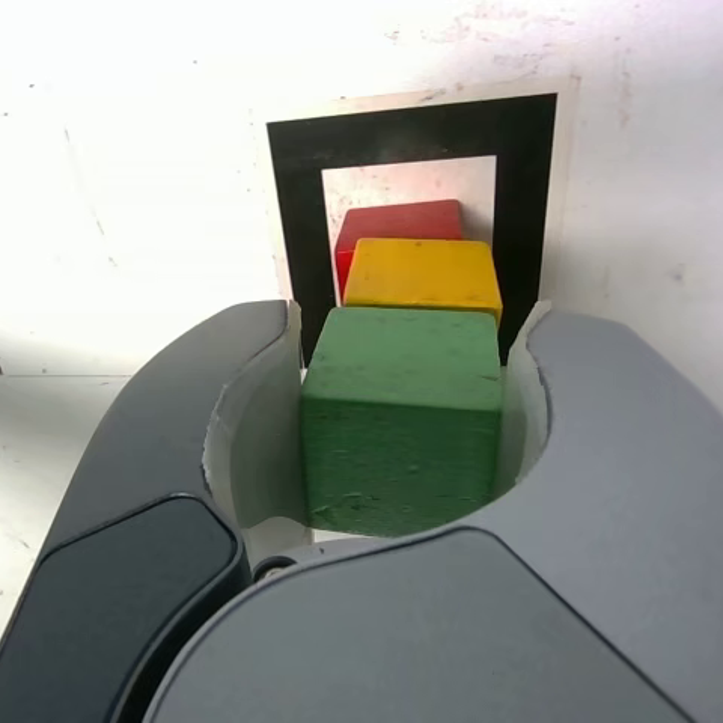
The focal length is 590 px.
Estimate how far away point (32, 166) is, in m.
0.235
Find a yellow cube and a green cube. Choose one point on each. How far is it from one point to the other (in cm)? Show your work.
Yellow cube: at (420, 276), depth ≈ 16.2 cm
Green cube: at (402, 414), depth ≈ 11.2 cm
Gap across the image ≈ 3.6 cm
Depth gap = 16.2 - 11.2 = 5.0 cm
Straight-line distance = √(gap across the image² + depth gap²) = √(3.6² + 5.0²) = 6.2 cm
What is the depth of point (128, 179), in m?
0.231
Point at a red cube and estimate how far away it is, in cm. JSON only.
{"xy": [392, 228], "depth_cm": 20.3}
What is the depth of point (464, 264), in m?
0.167
